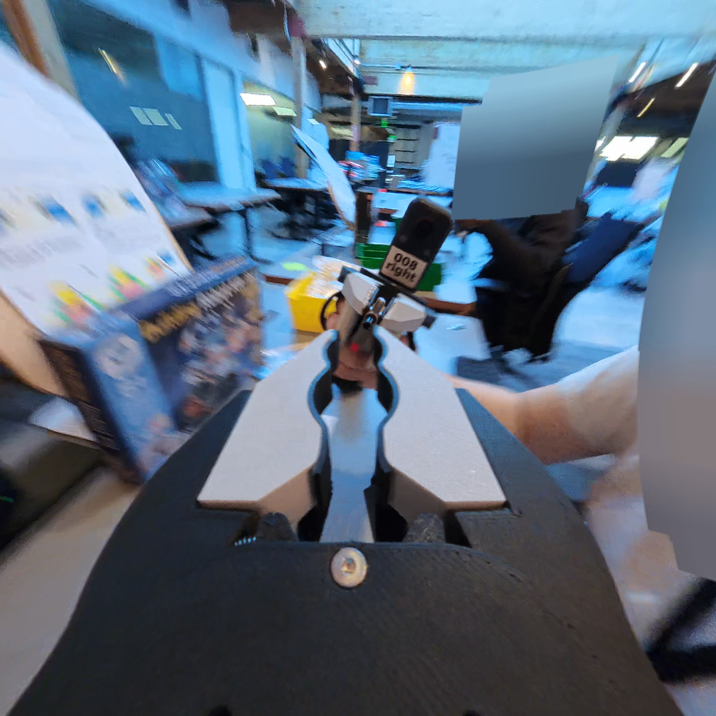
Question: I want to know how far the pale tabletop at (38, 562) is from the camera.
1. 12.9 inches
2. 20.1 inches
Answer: 1

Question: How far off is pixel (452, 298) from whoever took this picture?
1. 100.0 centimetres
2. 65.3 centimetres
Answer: 1

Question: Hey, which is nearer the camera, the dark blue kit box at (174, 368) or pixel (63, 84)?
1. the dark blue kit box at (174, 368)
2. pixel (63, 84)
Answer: 1

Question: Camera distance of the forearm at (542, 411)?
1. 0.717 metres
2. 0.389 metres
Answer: 2

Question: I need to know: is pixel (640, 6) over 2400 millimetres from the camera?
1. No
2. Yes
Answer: 2

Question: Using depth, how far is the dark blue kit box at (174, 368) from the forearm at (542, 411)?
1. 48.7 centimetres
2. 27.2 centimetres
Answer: 1

